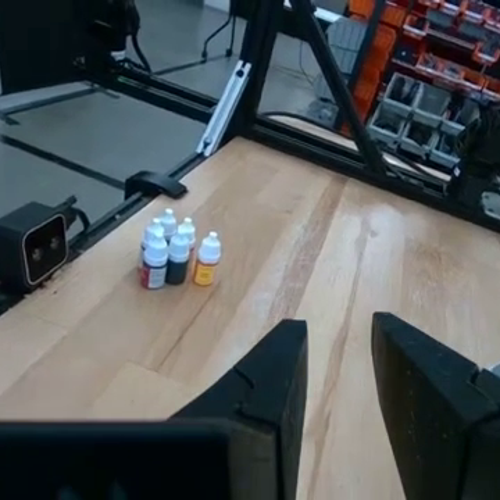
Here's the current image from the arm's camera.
Prompt: To get farther from the white-capped bottle at (x=209, y=250), which way should the gripper slide sideways in the camera's view, right or left?
Response: right

Prompt: With the picture turned half a revolution, where would the gripper lie relative to the white-capped bottle at (x=209, y=250), right or left?
Response: left

